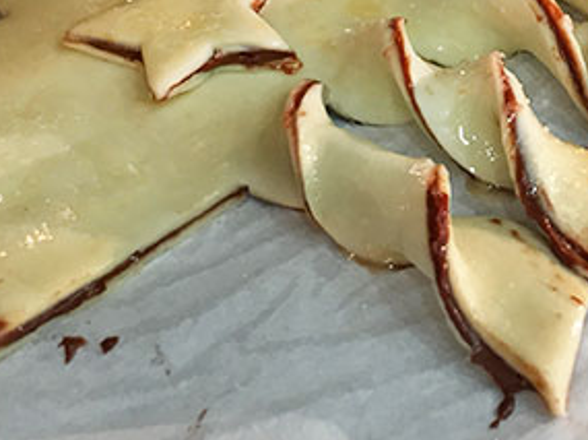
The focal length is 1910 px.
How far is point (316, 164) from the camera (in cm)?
44.1
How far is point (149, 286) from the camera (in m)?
0.43
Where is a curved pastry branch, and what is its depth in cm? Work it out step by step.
Pixel: (442, 248)
Edge pixels: (285, 116), (574, 360)
Size in pixels = √((574 - 285)² + (360 - 116)²) = 378 px
True size ≈ 8.5 cm
Depth = focal length · true size / size in pixels = 1910 · 8.5 / 378 = 42.9 cm
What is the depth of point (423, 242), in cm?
42.4
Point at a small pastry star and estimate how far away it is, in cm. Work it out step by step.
Pixel: (188, 25)
Edge pixels: (64, 42), (260, 17)
Size in pixels = √((260 - 64)² + (42 - 17)²) = 198 px
True size ≈ 4.8 cm
Depth = focal length · true size / size in pixels = 1910 · 4.8 / 198 = 46.3 cm
